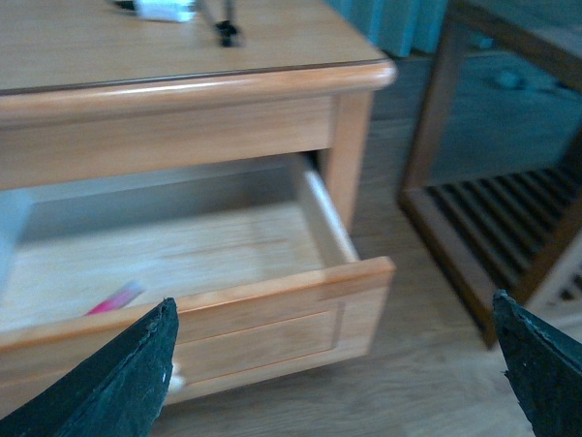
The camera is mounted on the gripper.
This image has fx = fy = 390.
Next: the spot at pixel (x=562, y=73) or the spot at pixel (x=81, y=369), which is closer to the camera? spot at pixel (x=81, y=369)
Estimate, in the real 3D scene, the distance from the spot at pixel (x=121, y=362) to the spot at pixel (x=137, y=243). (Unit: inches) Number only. 16.4
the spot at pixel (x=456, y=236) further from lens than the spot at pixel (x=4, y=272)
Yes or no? yes
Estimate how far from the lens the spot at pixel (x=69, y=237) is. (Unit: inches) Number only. 18.2
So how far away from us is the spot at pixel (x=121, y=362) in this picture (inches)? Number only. 2.8
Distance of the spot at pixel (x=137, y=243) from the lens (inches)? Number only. 18.1
